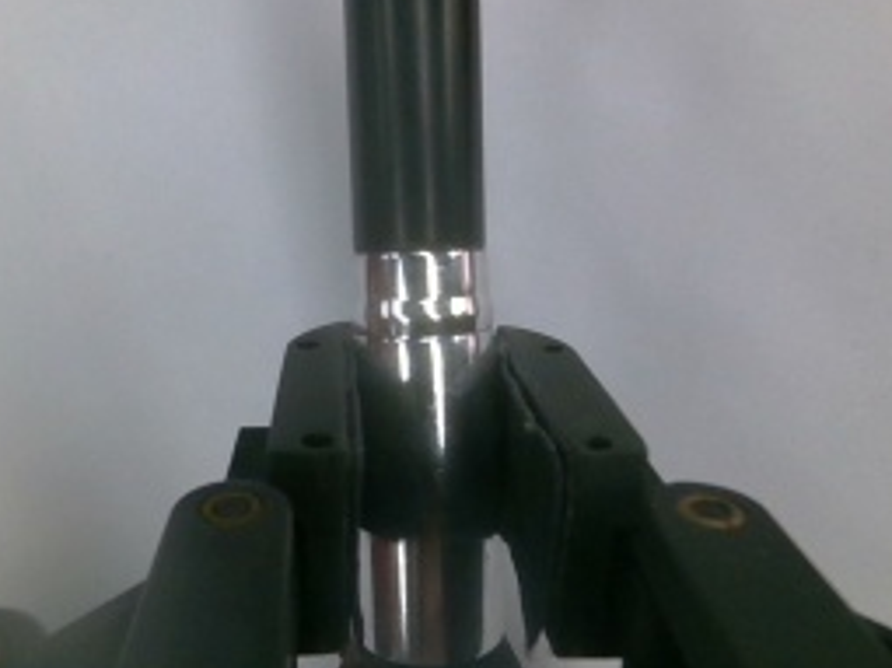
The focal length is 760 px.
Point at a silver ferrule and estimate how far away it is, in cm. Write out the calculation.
Pixel: (432, 610)
Opposite edges: (432, 253), (432, 662)
Apparent size = 662 - 253 = 409 px
True size ~ 4.7 cm
Depth = focal length * true size / apparent size = 760 * 4.7 / 409 = 8.7 cm
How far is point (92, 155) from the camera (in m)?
0.16
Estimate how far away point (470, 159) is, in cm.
7.9
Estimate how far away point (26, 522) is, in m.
0.15
